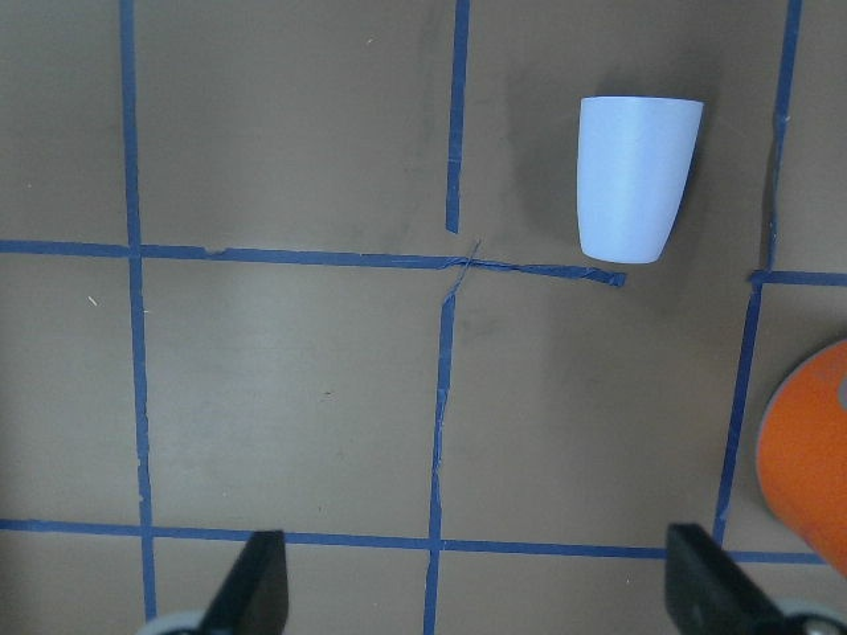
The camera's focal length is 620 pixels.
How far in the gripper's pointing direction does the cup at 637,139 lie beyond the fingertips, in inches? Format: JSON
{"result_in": 9.7}
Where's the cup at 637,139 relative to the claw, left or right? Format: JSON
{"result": "right"}
